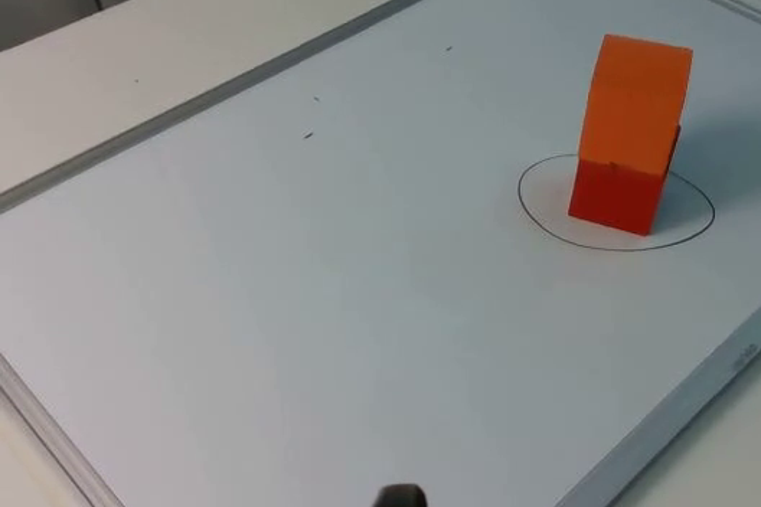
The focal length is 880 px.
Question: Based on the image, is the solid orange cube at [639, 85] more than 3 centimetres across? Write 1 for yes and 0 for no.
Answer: 1

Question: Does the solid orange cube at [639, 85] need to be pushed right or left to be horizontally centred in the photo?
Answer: left

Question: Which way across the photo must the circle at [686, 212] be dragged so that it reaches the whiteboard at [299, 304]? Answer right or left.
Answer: left

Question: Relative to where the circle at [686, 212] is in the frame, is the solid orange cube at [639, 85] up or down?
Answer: up

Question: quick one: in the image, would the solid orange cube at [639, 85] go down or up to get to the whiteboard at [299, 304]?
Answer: down

